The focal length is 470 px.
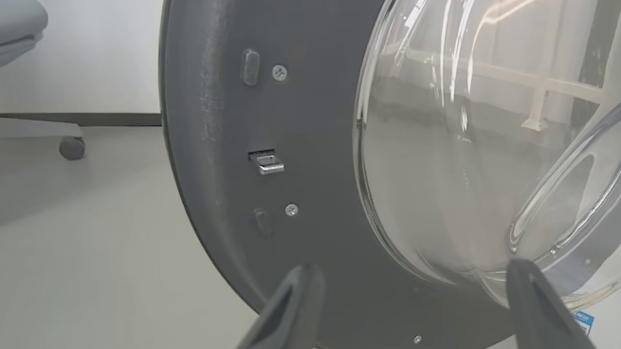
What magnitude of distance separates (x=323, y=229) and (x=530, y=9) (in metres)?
0.166

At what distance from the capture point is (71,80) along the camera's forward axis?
1602 millimetres

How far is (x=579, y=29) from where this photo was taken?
0.793 feet

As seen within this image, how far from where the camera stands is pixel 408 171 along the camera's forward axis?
0.257m

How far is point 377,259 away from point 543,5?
175 millimetres

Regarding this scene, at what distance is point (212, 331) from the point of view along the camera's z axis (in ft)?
2.525

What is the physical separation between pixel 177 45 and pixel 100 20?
1441 millimetres

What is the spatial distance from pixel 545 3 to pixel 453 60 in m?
0.063

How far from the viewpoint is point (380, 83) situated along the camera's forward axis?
24.1 centimetres

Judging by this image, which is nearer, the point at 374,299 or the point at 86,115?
the point at 374,299

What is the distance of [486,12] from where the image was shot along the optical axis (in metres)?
0.230

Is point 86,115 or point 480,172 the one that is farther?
point 86,115

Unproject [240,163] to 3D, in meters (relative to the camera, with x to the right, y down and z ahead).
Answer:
(-0.031, -0.005, 0.233)

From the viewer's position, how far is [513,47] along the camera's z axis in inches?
9.31

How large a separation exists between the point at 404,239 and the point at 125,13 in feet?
4.671

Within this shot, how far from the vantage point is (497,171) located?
0.258m

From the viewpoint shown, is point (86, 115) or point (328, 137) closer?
point (328, 137)

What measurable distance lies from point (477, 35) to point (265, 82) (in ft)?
0.362

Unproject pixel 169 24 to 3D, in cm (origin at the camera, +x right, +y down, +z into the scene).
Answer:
(-5.8, -6.3, 21.6)

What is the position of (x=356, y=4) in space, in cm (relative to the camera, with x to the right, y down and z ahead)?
(2.2, -8.1, 22.4)

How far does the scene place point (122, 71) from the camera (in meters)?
1.563
